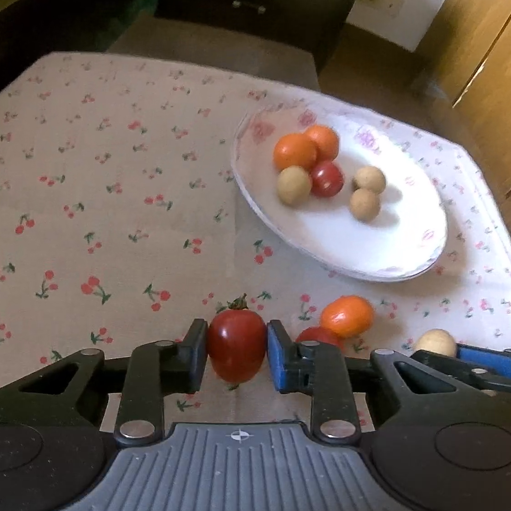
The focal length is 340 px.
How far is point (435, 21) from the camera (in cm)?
99.0
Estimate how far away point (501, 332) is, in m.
0.244
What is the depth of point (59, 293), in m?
0.178
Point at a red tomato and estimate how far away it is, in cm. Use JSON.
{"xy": [236, 345], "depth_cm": 14.3}
